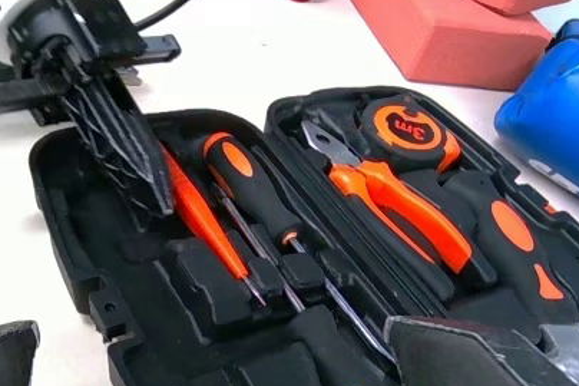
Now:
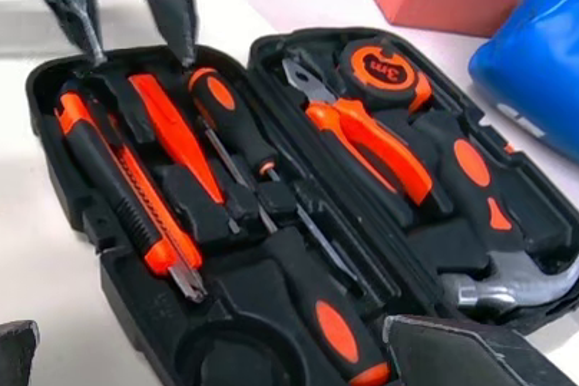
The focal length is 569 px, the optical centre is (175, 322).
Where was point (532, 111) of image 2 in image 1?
[566, 166]
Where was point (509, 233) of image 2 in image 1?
[561, 303]
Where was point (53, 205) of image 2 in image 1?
[58, 289]
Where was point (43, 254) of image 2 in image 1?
[46, 341]
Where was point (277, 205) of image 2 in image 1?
[303, 280]
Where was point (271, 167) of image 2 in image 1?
[295, 237]
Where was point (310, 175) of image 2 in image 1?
[337, 245]
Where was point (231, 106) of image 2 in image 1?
[249, 173]
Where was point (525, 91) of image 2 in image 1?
[560, 146]
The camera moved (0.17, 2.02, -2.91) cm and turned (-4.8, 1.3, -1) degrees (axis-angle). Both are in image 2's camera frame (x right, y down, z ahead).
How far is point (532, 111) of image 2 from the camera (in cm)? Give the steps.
In image 1: (566, 166)
Lens distortion: too large to triangulate
Depth ≈ 38.7 cm
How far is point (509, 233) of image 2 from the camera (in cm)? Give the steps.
In image 1: (561, 303)
Lens distortion: small
Without the rotation = (561, 303) rotated by (4.8, -1.3, 1) degrees = (545, 262)
Shift in x = 545 − 509 = 36 px
Pixels from centre = 545 − 175 = 370 px
Depth = (focal length × move right − pixels from centre × move ahead) / shift = (569 × 0.17 − 370 × (-2.91)) / 36 = (96.73 − (-1076.7)) / 36 = 1173.43 / 36 = 32.6 cm
